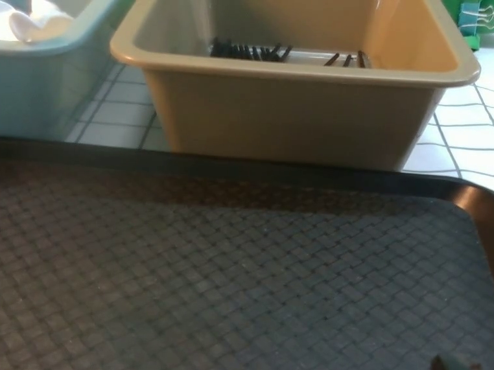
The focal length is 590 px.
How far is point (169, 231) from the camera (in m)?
0.369
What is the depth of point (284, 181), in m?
0.417
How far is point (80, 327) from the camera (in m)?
0.303
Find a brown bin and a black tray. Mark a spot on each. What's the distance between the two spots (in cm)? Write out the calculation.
Brown bin: at (288, 110), depth ≈ 38.5 cm
Black tray: at (177, 299), depth ≈ 32.2 cm
Difference across the image ≈ 13.2 cm
Depth difference = 38.5 - 32.2 = 6.3 cm
Distance = √(difference across the image² + depth difference²) = √(13.2² + 6.3²) = 14.6 cm
